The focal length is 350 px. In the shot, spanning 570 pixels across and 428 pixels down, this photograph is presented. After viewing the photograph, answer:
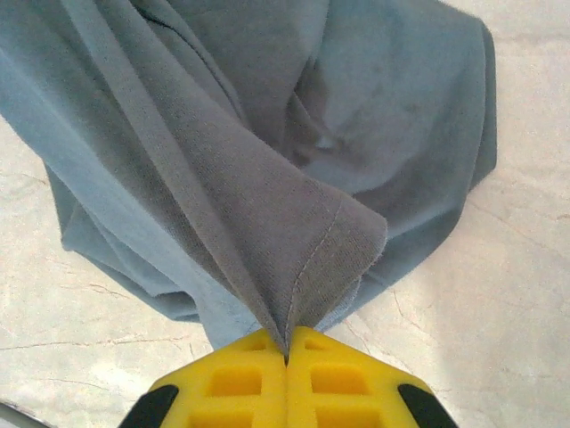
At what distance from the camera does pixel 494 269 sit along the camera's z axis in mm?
225

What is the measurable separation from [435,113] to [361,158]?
0.185ft

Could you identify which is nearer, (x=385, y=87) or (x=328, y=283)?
(x=328, y=283)

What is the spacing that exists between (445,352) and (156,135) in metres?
0.210

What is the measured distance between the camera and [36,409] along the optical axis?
0.233 metres

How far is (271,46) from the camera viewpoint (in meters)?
0.236

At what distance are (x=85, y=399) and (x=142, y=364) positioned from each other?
0.146 ft

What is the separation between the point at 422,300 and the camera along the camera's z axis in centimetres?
22.5

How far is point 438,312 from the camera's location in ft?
0.728

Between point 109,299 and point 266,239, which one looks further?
point 109,299

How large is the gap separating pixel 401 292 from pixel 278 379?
182 mm

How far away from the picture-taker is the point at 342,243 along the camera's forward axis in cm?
10.0

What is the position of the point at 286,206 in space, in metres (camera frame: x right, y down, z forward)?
(0.002, -0.003, 0.102)

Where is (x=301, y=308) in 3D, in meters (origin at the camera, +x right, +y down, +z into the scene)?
(0.005, 0.024, 0.091)

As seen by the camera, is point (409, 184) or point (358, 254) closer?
point (358, 254)

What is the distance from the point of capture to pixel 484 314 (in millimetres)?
219

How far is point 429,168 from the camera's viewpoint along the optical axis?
218mm

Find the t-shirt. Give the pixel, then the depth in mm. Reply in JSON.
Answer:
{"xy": [393, 116], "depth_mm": 233}
